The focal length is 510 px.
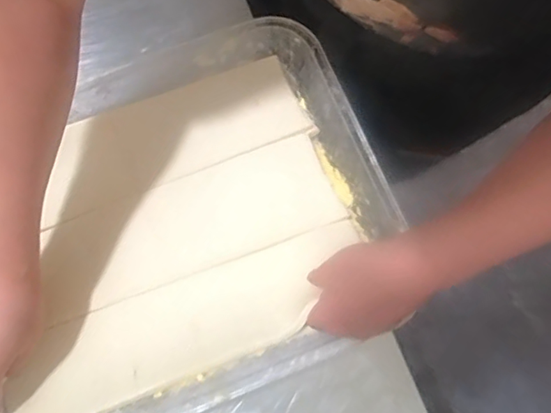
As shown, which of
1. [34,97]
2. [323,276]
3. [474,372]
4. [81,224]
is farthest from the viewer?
[474,372]

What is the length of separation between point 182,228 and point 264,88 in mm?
153

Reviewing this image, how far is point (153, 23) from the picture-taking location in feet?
1.716

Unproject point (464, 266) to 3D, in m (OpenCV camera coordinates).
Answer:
(0.116, 0.037, 0.323)

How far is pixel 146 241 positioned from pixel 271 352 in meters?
0.145

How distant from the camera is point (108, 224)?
1.480ft

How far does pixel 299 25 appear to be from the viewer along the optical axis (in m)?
0.454

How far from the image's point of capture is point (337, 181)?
0.467m

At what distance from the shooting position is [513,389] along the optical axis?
1117mm

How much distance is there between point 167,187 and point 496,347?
3.077 ft

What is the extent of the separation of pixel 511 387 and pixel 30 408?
102.3 centimetres

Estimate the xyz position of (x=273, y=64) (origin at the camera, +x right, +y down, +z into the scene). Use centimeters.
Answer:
(-0.2, -13.5, 48.4)

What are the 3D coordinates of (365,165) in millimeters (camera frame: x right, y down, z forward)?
(74, -34, 429)

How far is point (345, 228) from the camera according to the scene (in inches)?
17.88

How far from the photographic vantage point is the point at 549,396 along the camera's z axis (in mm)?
1109

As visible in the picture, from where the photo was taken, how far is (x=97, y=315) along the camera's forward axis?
42.6 centimetres

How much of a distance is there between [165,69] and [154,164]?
86 millimetres

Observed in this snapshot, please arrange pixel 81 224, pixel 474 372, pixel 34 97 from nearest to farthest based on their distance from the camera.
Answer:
1. pixel 34 97
2. pixel 81 224
3. pixel 474 372

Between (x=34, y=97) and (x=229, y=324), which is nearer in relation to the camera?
(x=34, y=97)

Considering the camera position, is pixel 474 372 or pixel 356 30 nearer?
pixel 356 30

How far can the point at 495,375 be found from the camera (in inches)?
44.24

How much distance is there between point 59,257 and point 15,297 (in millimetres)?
94

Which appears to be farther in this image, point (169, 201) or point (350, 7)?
point (169, 201)
